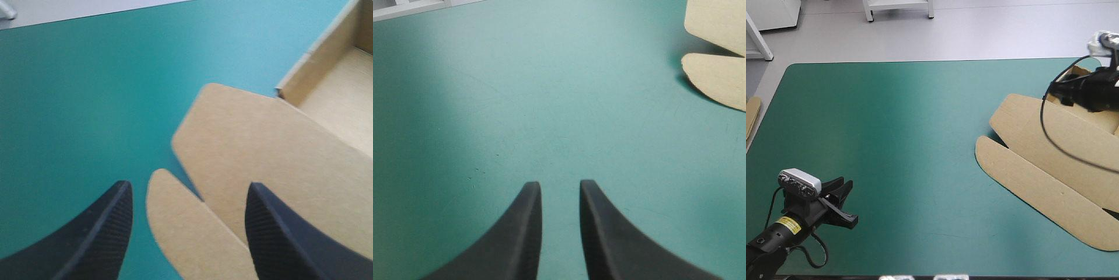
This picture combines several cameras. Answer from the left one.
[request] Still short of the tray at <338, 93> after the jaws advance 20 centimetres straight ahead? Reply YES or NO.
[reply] YES.
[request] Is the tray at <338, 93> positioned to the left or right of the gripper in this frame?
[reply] Right.
